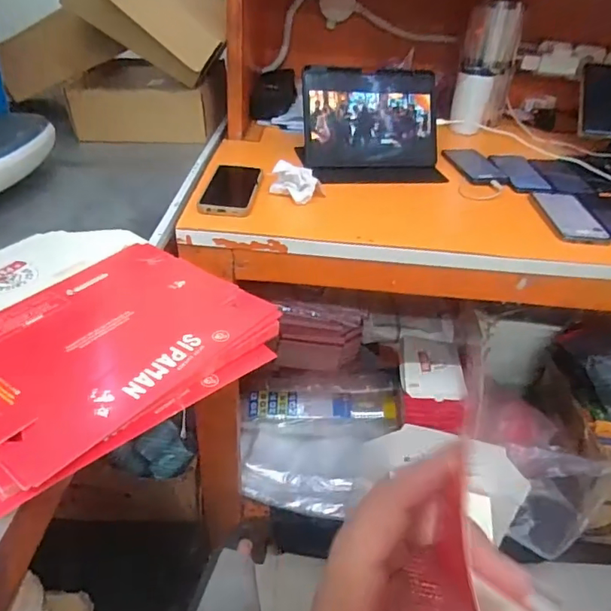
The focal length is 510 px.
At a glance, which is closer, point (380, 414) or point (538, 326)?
point (380, 414)

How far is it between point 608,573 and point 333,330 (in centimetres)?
96.4

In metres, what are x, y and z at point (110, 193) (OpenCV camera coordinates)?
(-0.312, -0.180, 0.821)

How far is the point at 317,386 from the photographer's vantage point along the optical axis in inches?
48.80

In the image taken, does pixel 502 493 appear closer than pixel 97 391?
No

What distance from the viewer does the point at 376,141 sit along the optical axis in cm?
94.9

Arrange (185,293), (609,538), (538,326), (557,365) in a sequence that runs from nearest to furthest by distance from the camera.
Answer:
1. (185,293)
2. (609,538)
3. (557,365)
4. (538,326)

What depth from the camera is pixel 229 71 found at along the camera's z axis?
93.7 cm

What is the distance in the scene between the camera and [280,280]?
29.80 inches

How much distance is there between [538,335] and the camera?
1379 mm

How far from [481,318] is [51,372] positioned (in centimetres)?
110.3

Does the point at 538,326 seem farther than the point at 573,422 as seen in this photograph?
Yes

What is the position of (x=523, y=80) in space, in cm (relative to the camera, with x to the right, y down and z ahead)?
(56.7, -58.6, 133.3)

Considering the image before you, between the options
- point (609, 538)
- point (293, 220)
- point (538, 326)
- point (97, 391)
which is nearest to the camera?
point (97, 391)

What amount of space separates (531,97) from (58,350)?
1307 millimetres

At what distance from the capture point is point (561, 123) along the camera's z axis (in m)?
1.319

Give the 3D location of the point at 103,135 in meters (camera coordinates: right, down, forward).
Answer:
(-0.396, -0.332, 1.004)

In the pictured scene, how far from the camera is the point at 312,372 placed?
51.15 inches

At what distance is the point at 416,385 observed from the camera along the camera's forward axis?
91.3 centimetres

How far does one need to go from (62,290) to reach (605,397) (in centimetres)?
110.9

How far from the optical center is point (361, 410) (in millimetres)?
1187

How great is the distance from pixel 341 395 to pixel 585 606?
911 mm

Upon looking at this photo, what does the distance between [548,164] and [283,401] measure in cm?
75.9
